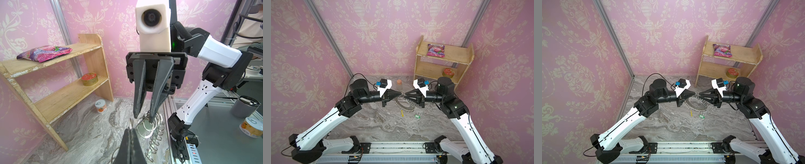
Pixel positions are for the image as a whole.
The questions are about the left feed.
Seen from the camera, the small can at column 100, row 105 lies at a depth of 65.6 centimeters.
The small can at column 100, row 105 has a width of 7.1 centimeters.
